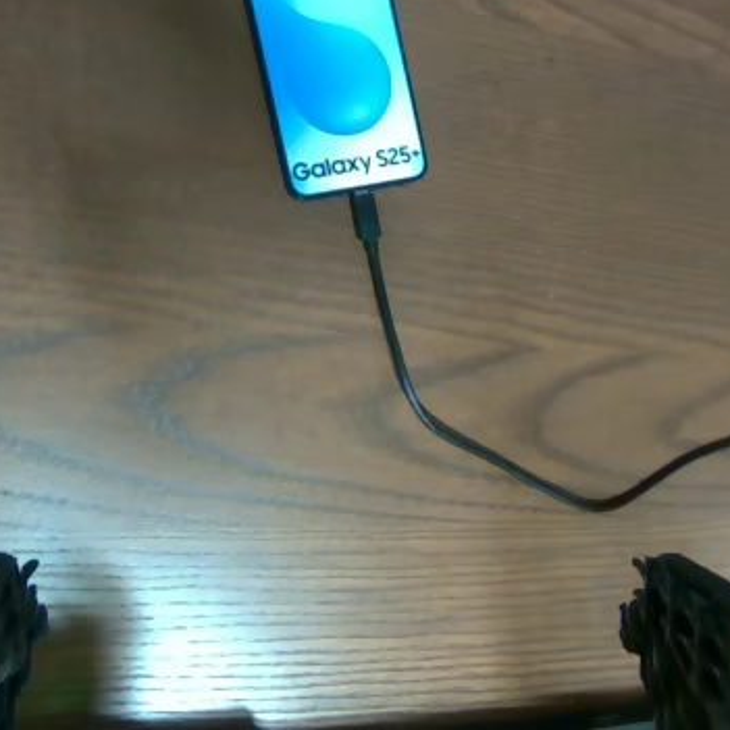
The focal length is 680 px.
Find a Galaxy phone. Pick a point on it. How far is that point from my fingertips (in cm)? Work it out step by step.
Where the fingertips would meet: pixel (318, 596), depth: about 9.5 cm
Galaxy phone: pixel (323, 21), depth: about 33.3 cm
Ahead = object depth - fingertip depth = 33.3 - 9.5 = 23.8 cm
Right of the fingertips: about 0.0 cm
Down from the fingertips: about -20.0 cm
Distance = sqrt(ahead^2 + right^2 + down^2) = sqrt(23.8^2 + 0.0^2 + (-20.0)^2) = 31.1 cm
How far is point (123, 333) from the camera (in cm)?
31.3
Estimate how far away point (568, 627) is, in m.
0.383
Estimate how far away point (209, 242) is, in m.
0.324
